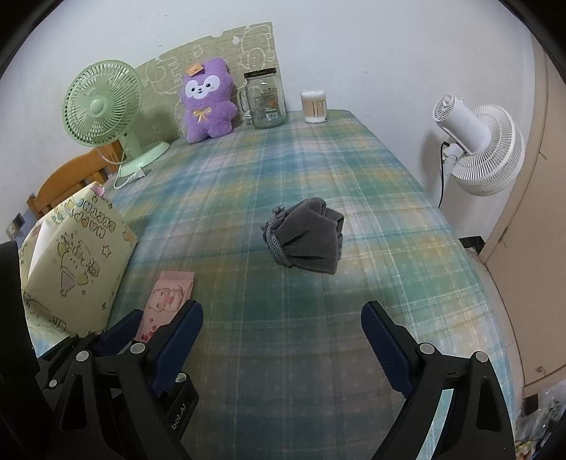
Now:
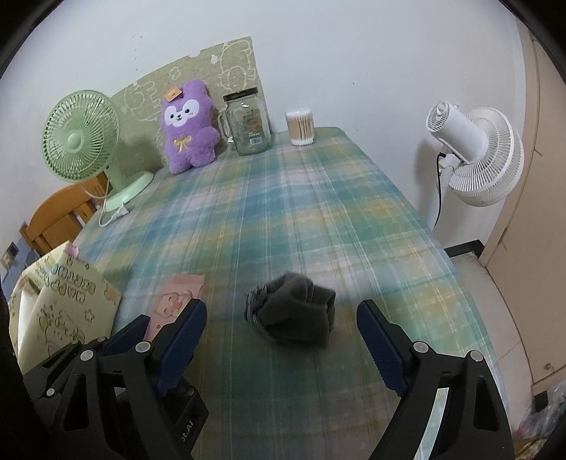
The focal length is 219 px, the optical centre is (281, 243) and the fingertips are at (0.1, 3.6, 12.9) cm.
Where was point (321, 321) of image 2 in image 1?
[332, 237]
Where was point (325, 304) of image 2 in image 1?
[336, 221]
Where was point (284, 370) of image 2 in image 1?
[295, 293]
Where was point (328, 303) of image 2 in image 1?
[338, 222]
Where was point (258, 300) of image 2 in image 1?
[277, 219]
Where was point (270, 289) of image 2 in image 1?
[288, 211]
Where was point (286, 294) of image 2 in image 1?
[304, 207]
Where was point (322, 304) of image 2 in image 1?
[333, 220]
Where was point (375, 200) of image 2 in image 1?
[379, 167]
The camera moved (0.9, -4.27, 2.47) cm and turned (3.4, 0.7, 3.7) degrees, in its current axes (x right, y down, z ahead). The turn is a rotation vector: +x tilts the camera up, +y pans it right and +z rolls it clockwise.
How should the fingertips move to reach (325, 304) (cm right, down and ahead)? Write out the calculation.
In image 1: (336, 221)
Lens distortion: small
With the camera's turn undone = (336, 221) rotated by (-3.4, -0.7, -3.7) degrees = (332, 231)
Shift in y = 231 - 304 = -73 px
Pixels from centre = 231 - 243 = -12 px
Depth = (focal length * move down - pixels from centre * move ahead) / shift = (219 * (-4.27) - (-12) * 2.47) / (-73) = (-935.13 - (-29.64)) / (-73) = -905.49 / (-73) = 12.4 cm
Right of the camera ~ 2.6 cm
Down from the camera ~ 3.6 cm
Offset = (right, down, depth) - fingertips = (2.6, 3.6, 12.4) - (0.1, 3.6, 12.9) = (2.5, 0.0, -0.5) cm
Between the fingers? maybe
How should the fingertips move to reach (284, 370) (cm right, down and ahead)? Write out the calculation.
In image 1: (295, 293)
Lens distortion: too large to triangulate
Depth by eye ~ 13.3 cm
Right of the camera ~ 0.3 cm
Down from the camera ~ 8.8 cm
Offset = (right, down, depth) - fingertips = (0.3, 8.8, 13.3) - (0.1, 3.6, 12.9) = (0.2, 5.2, 0.4) cm
Between the fingers? no
